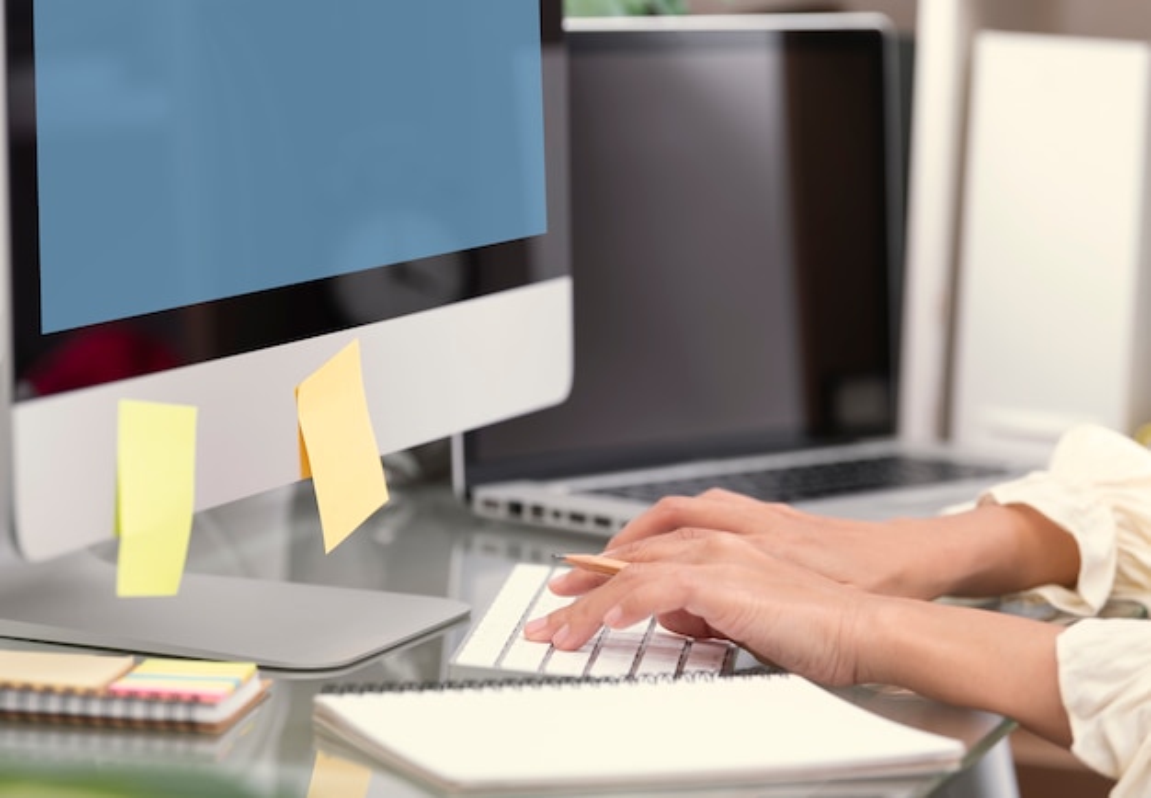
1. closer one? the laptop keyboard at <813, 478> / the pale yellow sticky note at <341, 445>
the pale yellow sticky note
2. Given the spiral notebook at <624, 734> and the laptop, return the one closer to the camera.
the spiral notebook
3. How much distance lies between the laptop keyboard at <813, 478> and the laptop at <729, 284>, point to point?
approximately 0.14 m
